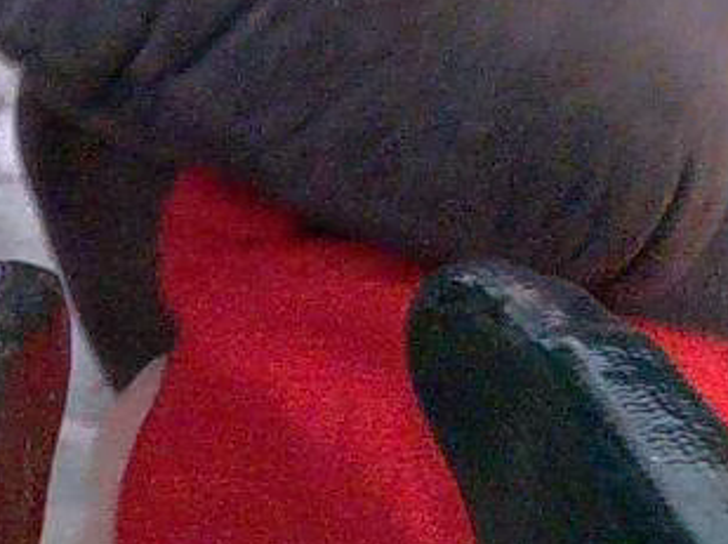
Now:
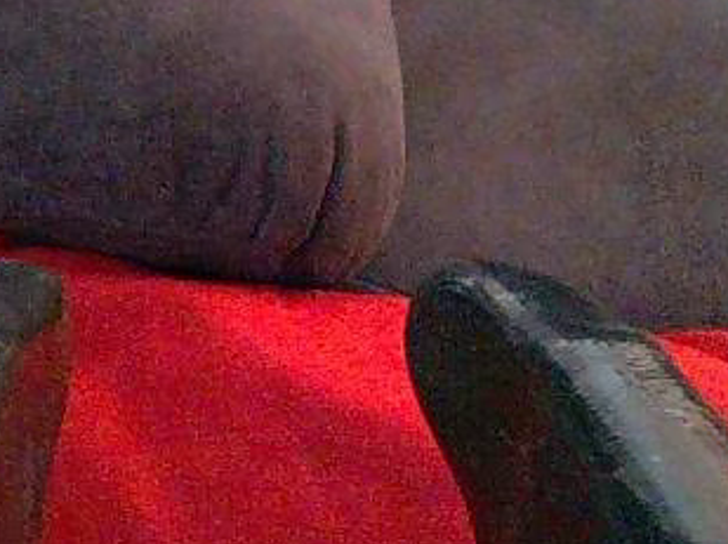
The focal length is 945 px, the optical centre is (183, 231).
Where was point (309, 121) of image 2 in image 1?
[653, 159]
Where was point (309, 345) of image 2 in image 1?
hidden
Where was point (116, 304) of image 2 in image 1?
hidden
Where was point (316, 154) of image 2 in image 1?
[658, 193]
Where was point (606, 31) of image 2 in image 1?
out of view
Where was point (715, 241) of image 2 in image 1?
out of view
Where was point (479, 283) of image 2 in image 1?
on the gripper
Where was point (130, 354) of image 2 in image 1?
hidden
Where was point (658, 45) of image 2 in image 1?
out of view
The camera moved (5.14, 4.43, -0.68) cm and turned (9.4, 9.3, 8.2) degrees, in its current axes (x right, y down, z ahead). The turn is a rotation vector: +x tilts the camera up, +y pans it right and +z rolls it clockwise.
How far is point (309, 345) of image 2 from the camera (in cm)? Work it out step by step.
In image 1: hidden, so can't triangulate
Estimated depth ≈ 30.0 cm
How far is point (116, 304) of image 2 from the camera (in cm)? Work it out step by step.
In image 1: hidden, so can't triangulate
Estimated depth ≈ 29.8 cm
